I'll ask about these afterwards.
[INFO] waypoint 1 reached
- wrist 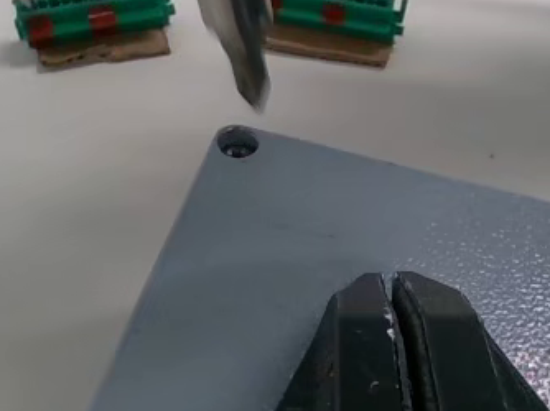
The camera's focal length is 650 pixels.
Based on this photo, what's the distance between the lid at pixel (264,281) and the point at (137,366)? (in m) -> 0.022 m.
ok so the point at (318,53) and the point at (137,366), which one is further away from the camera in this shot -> The point at (318,53).
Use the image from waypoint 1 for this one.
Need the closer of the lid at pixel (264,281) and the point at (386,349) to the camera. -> The point at (386,349).
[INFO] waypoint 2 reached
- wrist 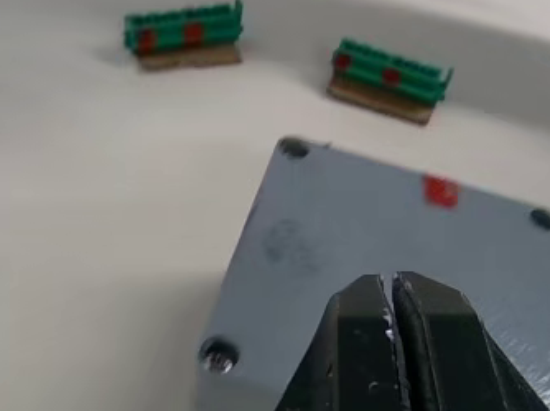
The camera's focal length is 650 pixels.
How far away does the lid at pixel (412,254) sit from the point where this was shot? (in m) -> 0.137 m.
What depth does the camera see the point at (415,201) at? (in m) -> 0.148 m.
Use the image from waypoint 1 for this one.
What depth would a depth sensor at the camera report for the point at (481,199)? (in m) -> 0.116 m.
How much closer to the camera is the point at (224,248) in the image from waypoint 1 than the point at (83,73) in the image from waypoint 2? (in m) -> 0.135 m.
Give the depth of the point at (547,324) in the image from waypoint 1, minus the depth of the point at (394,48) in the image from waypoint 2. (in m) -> -0.173 m.
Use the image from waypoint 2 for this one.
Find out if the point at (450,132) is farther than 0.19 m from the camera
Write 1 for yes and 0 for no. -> 1
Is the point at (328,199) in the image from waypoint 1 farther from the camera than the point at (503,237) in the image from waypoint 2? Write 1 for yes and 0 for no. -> 0
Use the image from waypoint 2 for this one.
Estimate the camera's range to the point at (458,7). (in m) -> 0.295 m.
